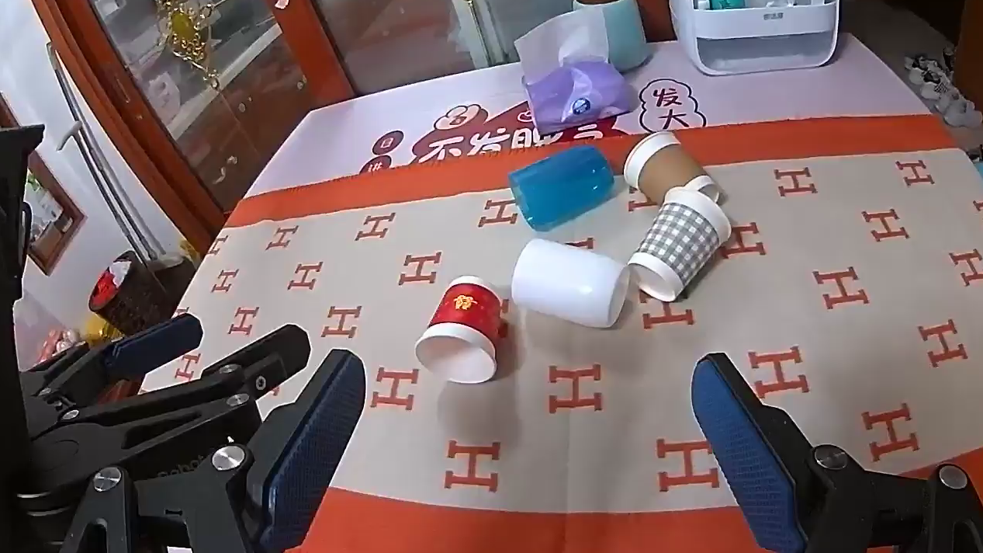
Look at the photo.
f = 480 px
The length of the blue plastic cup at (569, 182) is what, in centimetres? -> ~11.2 centimetres
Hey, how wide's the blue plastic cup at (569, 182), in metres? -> ~0.074 metres
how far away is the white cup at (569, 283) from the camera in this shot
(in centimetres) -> ~41.3 centimetres
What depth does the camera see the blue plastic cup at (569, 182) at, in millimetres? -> ~516 millimetres
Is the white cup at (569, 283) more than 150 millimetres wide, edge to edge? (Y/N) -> N
